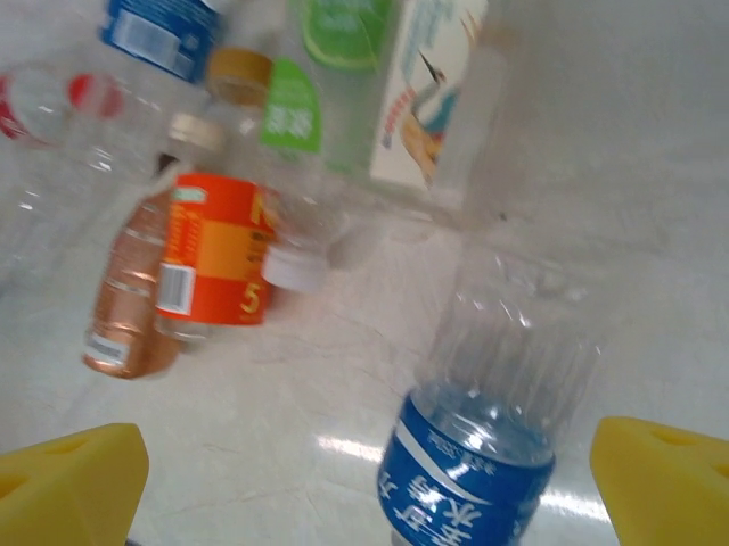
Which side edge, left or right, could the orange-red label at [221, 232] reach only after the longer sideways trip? right
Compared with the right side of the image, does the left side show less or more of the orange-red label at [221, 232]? more
